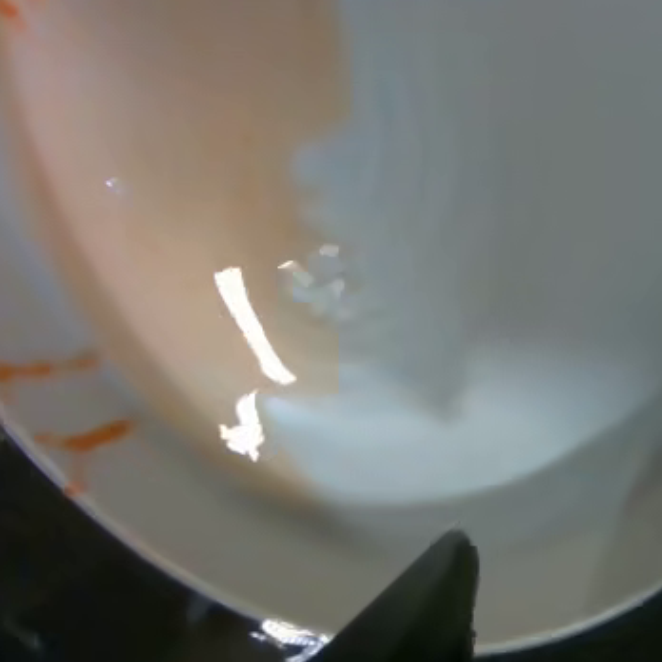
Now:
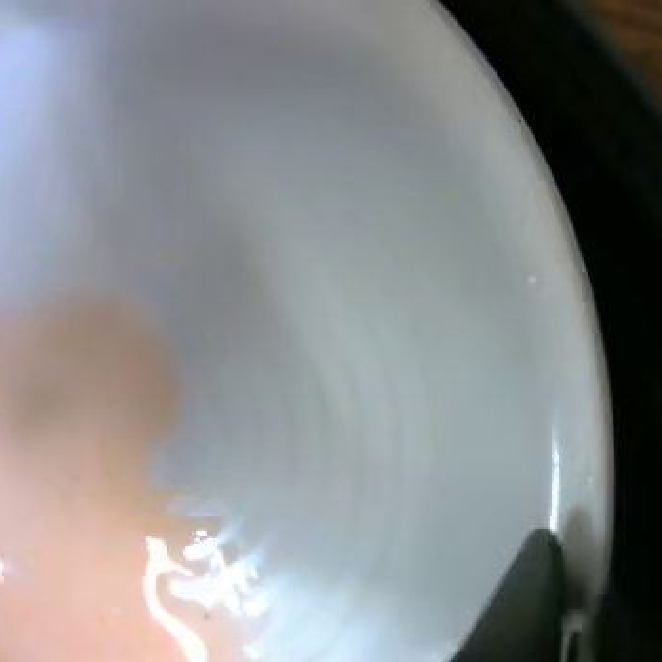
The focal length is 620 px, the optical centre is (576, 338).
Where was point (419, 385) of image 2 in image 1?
out of view
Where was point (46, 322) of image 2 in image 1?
out of view
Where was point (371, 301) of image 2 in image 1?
out of view
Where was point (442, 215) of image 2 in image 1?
out of view
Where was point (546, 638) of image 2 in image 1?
on the gripper
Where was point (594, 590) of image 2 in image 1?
moved
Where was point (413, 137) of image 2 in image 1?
out of view
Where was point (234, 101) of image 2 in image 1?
out of view
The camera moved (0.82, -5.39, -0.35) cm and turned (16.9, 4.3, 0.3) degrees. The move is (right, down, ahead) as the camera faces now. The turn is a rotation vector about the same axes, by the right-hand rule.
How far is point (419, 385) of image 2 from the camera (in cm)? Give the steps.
In image 1: out of view, so can't triangulate
Depth ≈ 10.6 cm
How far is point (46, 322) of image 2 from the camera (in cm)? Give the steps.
In image 1: out of view, so can't triangulate
Depth ≈ 12.6 cm
